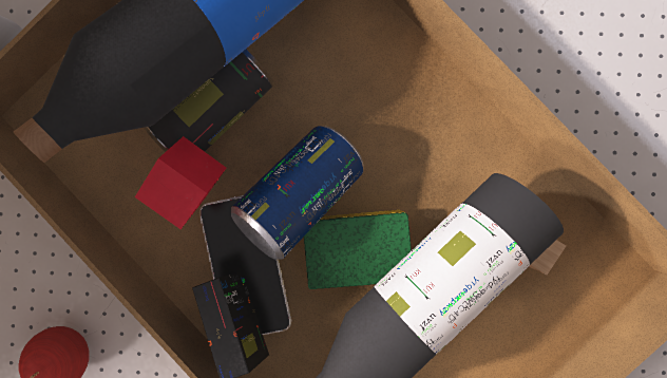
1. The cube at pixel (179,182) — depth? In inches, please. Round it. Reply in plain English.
The distance between the lens and the cube at pixel (179,182) is 15 inches.
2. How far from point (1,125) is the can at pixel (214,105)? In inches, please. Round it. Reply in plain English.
The real-world distance between the can at pixel (214,105) and point (1,125) is approximately 10 inches.
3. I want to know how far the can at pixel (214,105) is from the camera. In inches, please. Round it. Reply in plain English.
Along the camera's viewing axis, the can at pixel (214,105) is 17 inches out.
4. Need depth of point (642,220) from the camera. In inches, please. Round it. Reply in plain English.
From the lens, point (642,220) is about 18 inches away.
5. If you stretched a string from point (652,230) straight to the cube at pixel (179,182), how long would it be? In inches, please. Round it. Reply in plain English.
Point (652,230) and the cube at pixel (179,182) sit about 16 inches from each other.
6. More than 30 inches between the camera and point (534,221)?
no
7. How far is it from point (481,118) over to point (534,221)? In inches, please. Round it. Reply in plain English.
The estimated distance from point (534,221) to point (481,118) is 6 inches.
